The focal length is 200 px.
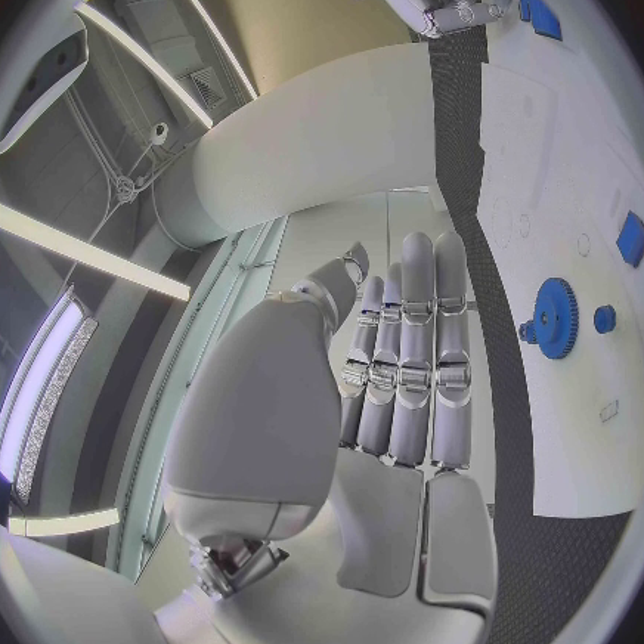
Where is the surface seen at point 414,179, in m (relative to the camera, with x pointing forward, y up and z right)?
(0.872, 0.585, 0.471)

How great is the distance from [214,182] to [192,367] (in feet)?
3.456

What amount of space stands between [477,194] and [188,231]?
6.048 feet

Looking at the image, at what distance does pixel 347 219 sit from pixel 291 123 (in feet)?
2.218

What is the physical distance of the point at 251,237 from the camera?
1.872 meters

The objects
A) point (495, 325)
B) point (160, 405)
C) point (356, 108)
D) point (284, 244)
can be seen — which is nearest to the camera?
point (495, 325)

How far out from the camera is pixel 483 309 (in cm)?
32.7

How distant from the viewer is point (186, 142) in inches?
59.83

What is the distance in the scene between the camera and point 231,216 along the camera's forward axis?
4.220ft

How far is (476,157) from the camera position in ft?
0.829

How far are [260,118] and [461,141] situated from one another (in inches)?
40.82

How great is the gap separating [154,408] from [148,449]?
0.221 meters

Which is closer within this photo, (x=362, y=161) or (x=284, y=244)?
(x=362, y=161)

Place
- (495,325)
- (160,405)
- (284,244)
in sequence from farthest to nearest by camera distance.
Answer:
(284,244)
(160,405)
(495,325)

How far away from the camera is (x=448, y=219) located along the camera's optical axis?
3.591 ft

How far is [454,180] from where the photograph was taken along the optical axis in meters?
0.407

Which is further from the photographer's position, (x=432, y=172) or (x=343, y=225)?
(x=343, y=225)

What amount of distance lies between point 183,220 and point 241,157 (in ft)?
2.406

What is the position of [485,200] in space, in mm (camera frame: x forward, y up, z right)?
(252, 167, 276)

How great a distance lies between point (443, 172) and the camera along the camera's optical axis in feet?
1.586

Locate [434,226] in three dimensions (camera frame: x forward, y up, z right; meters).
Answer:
(1.095, 0.482, 0.706)

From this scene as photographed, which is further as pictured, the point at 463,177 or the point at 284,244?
the point at 284,244

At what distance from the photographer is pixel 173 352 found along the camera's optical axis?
3.692 feet
